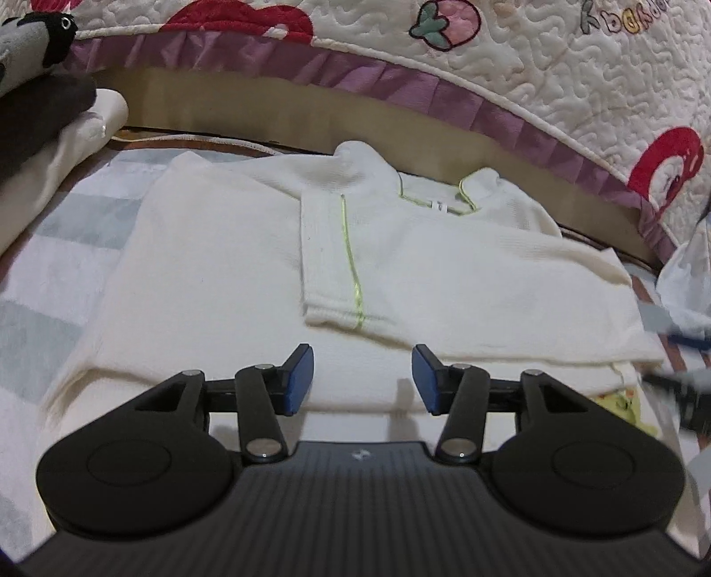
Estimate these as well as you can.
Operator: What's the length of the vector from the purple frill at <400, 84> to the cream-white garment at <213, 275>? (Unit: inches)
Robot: 10.8 in
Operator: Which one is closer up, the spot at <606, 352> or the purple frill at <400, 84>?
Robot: The spot at <606, 352>
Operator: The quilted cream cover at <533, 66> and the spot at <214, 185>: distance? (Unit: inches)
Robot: 14.4 in
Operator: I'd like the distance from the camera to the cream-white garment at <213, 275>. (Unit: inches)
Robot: 7.8 in
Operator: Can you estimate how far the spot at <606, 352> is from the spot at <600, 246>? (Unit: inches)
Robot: 12.4 in
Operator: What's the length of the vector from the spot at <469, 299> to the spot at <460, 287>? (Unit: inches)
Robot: 0.5 in
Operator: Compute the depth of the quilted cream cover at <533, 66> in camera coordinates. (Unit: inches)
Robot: 11.5 in
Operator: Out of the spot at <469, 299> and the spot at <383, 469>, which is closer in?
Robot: The spot at <383, 469>
